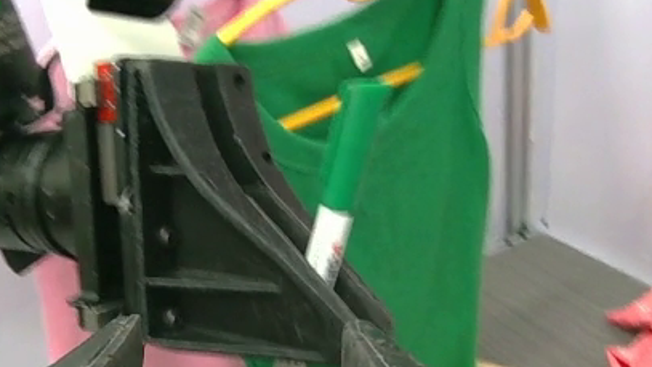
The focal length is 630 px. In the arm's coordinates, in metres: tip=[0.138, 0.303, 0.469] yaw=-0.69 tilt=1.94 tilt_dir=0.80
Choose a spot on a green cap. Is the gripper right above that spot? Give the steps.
Green cap: at (362, 96)
Going straight down, the gripper lands: below the picture
Offset right in the picture ≈ 0.043 m
Offset up in the picture ≈ 0.061 m
Picture right, in the arm's axes = (cos(yaw), sin(yaw)) = (cos(-0.69), sin(-0.69)) = (0.771, -0.637)
Picture up, in the arm's axes = (-sin(yaw), cos(yaw)) = (0.637, 0.771)
Move = offset right × picture right + offset up × picture up = 0.043 × (0.771, -0.637) + 0.061 × (0.637, 0.771) = (0.072, 0.020) m
New position = tip + move = (0.138, 0.303) + (0.072, 0.020) = (0.210, 0.323) m
Length of the move = √(0.072² + 0.020²) = 0.075 m
Lined up (within 0.02 m)? 0.075 ≥ 0.02, so no
